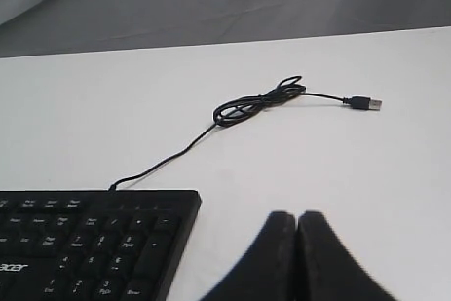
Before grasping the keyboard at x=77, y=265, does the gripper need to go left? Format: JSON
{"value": true}

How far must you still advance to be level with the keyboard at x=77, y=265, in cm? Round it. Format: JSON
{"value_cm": 18}

